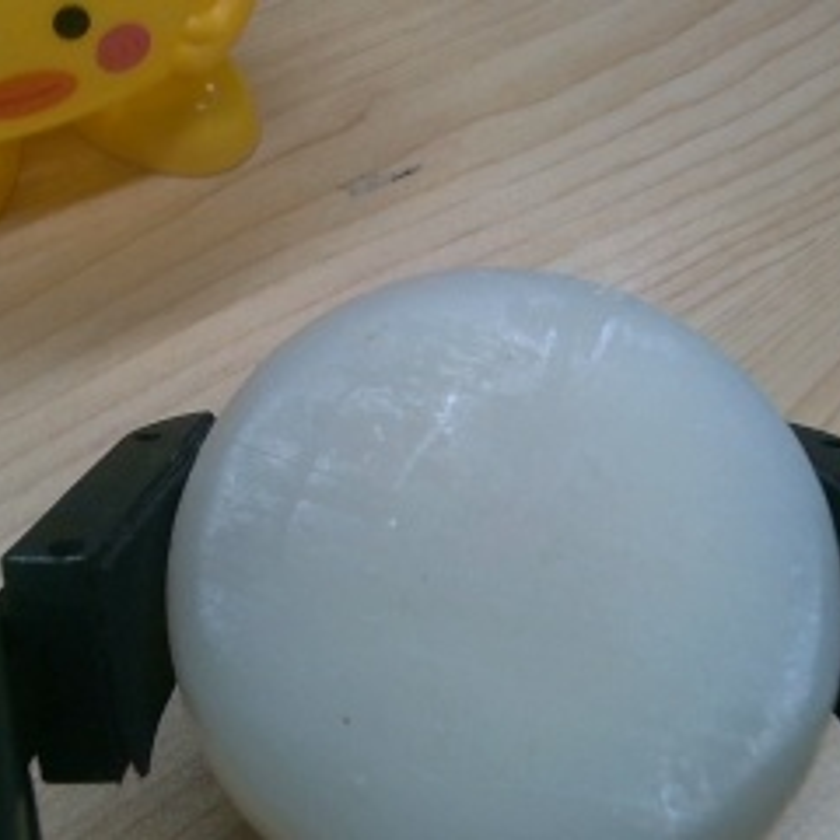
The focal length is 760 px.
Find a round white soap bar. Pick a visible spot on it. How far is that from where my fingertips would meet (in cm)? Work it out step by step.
Where the fingertips would meet: pixel (471, 463), depth: about 11.2 cm
Round white soap bar: pixel (509, 596), depth: about 6.8 cm
Ahead = object depth - fingertip depth = 6.8 - 11.2 = -4.4 cm
Right of the fingertips: about -0.1 cm
Down from the fingertips: about 0.9 cm
Straight-line distance = sqrt(ahead^2 + right^2 + down^2) = sqrt((-4.4)^2 + (-0.1)^2 + 0.9^2) = 4.5 cm
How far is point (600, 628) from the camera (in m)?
0.067
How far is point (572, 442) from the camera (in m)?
0.072
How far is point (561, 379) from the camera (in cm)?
7.4
